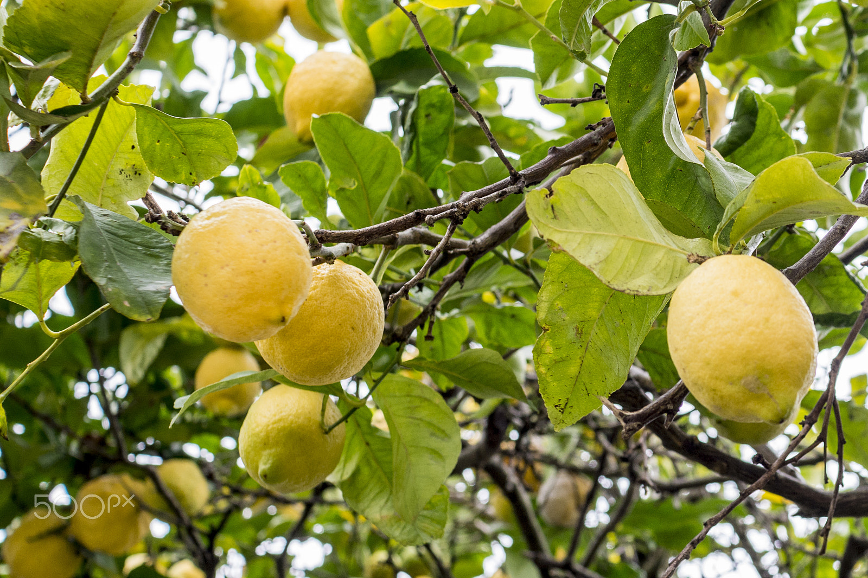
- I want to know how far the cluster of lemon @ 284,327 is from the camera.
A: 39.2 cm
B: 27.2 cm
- A
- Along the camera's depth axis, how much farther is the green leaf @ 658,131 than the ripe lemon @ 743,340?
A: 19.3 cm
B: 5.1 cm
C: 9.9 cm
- C
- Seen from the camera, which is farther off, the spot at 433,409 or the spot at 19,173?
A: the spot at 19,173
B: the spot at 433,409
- B
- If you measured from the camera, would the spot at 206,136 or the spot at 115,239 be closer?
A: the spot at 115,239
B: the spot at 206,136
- A
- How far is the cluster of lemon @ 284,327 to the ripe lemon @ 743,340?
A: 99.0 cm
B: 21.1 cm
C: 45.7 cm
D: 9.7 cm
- B
